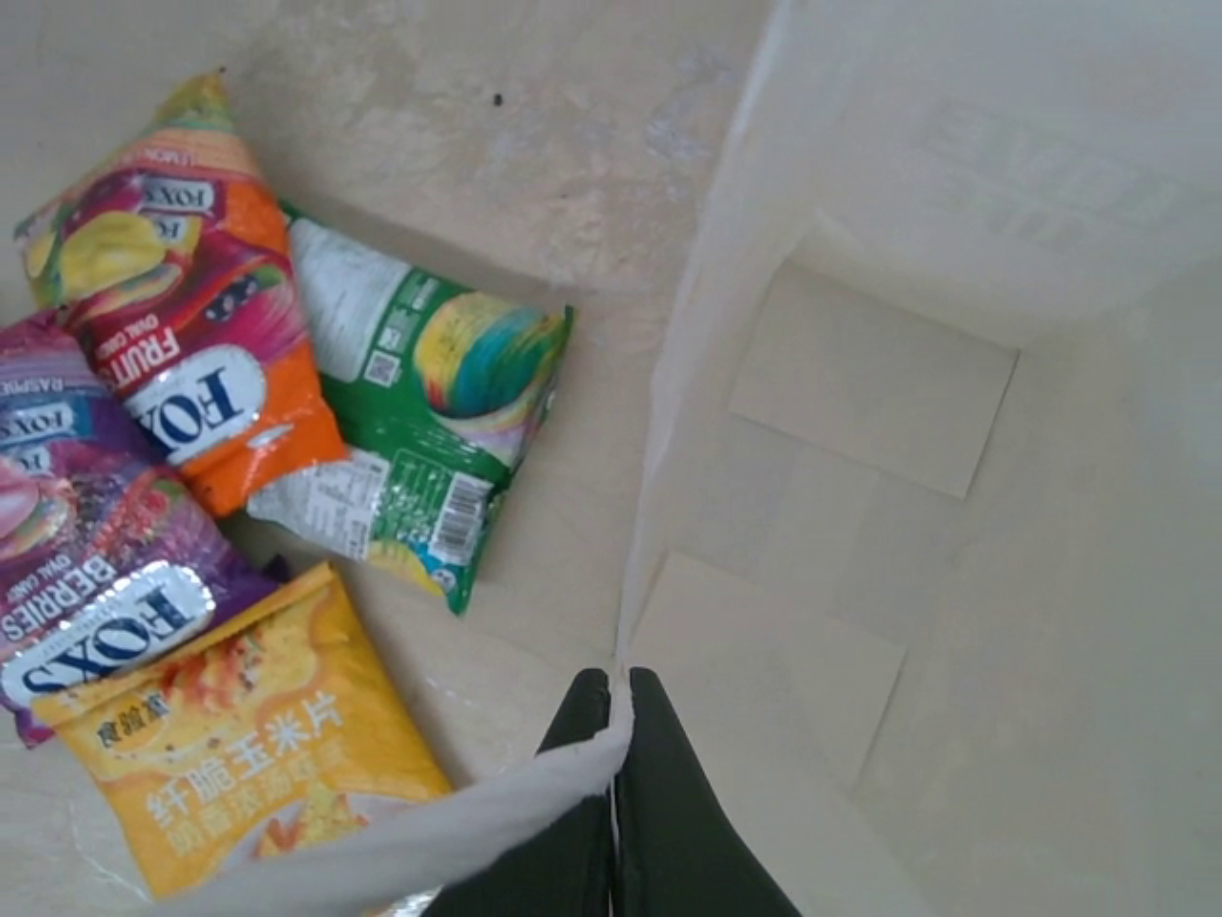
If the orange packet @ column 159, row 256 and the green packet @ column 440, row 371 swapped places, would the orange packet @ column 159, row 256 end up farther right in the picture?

yes

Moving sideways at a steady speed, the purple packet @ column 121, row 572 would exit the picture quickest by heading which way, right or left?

left

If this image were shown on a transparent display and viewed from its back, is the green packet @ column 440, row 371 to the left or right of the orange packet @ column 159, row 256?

left

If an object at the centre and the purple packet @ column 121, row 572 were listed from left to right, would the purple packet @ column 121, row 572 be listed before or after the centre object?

before

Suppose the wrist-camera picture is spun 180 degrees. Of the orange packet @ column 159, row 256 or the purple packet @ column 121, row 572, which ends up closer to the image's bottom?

the orange packet

